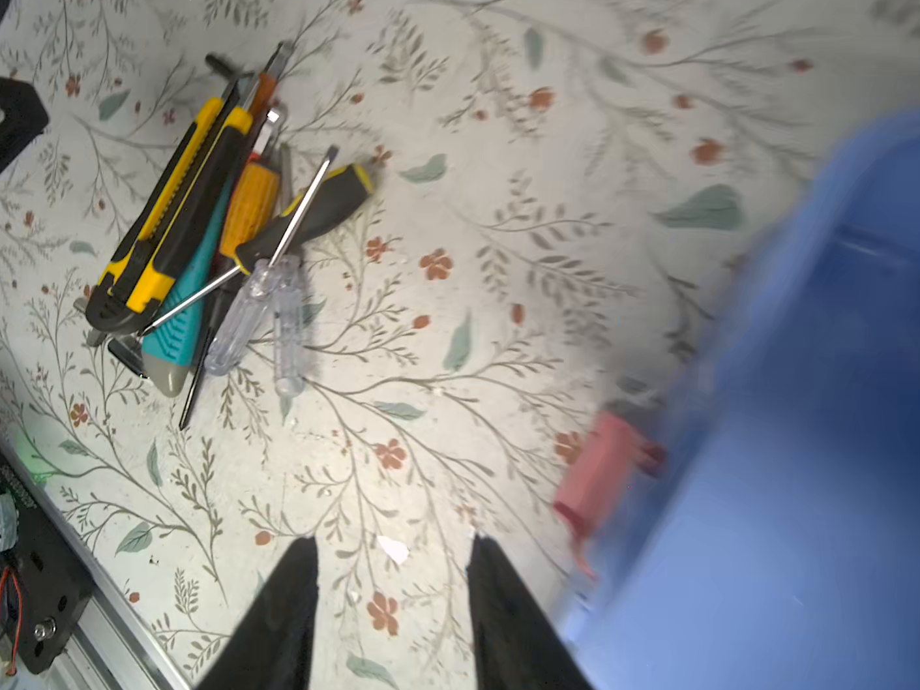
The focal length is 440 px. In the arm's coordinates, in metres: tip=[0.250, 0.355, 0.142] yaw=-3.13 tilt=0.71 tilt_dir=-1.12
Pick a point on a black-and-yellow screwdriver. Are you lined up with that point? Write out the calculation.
Black-and-yellow screwdriver: pixel (345, 192)
Spot straight below the gripper: (481, 464)
Gap right in the image ≈ -0.062 m
Gap up in the image ≈ 0.131 m
Image right, in the arm's axes = (cos(yaw), sin(yaw)) = (cos(-3.13), sin(-3.13)) = (-1.000, -0.012)
Image up, in the arm's axes = (-sin(yaw), cos(yaw)) = (0.012, -1.000)
Move = gap right × image right + gap up × image up = -0.062 × (-1.000, -0.012) + 0.131 × (0.012, -1.000) = (0.064, -0.130) m
New position = tip + move = (0.250, 0.355) + (0.064, -0.130) = (0.314, 0.225) m
Length of the move = √(0.064² + (-0.130)²) = 0.145 m
Lined up (within 0.02 m)? 0.145 ≥ 0.02, so no
